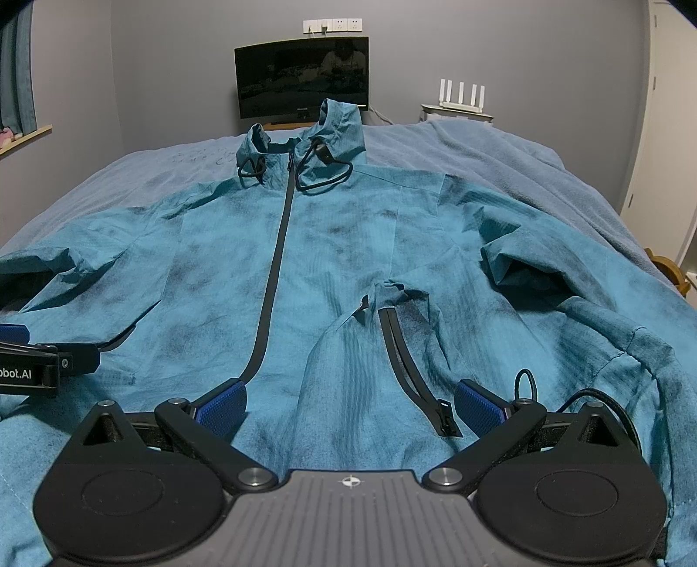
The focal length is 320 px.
Query: Let me know how far beyond pixel <469, 312> pixel <160, 144> sits along the viewing direction. Report lengths in inches. Round it.
Result: 67
Query: Depth of pixel <385, 106> minus depth of pixel <358, 247>? Report lengths in inches. Round it.
Result: 55
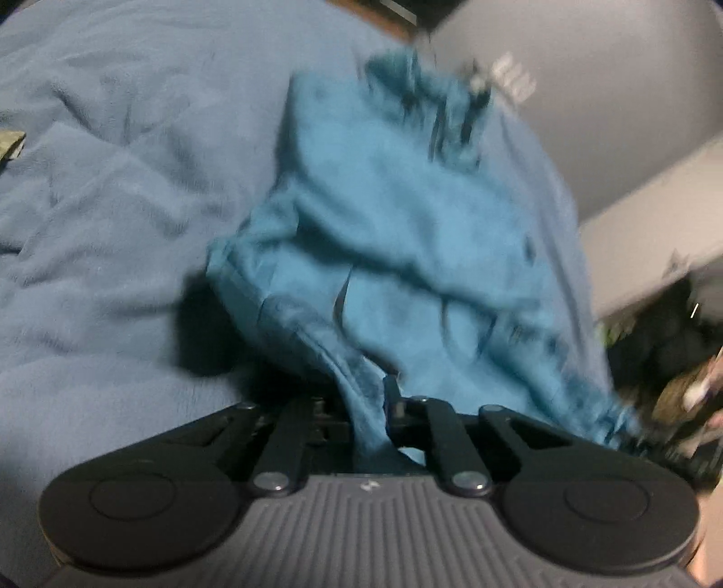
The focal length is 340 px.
Query: Let me know how far beyond pixel <533, 467> pixel <562, 224> sits along the viewing direction. Report lengths in inches. Round it.
Result: 36
Query: Depth of pixel <629, 160> minus depth of pixel <540, 62>? Report lengths in inches. Round it.
Result: 17
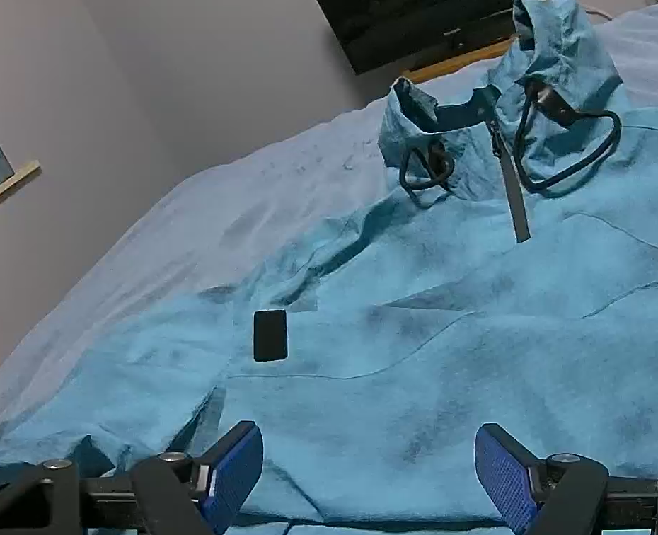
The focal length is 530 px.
Query: Let me know how far beyond pixel <638, 438> pixel <27, 209> sits along the viewing direction. Report lengths in inches. Round it.
Result: 68
Query: Depth of pixel <301, 113> minus depth of pixel <588, 477>? Report lengths in inches. Round it.
Result: 89
